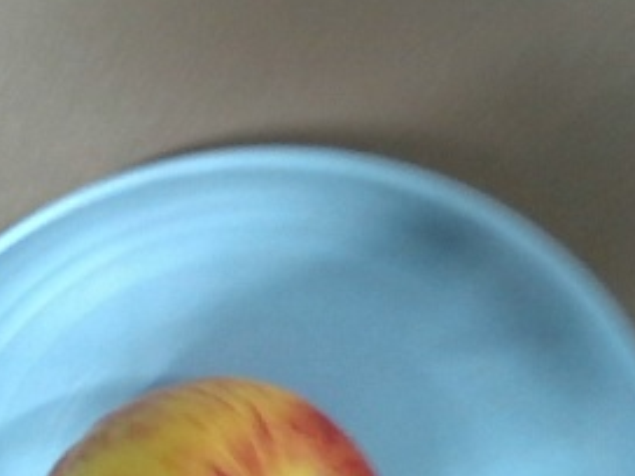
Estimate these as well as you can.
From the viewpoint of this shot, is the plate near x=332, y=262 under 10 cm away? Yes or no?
No.
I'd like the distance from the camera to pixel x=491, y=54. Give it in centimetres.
The camera is 22.0 cm from pixel x=491, y=54.
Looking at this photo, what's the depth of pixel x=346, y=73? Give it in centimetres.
Its depth is about 21.7 cm.
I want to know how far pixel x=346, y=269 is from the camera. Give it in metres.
Somewhere near 0.216 m.
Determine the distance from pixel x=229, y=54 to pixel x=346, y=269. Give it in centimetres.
It's about 5.8 cm.
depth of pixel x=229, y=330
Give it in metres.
It's about 0.222 m away.
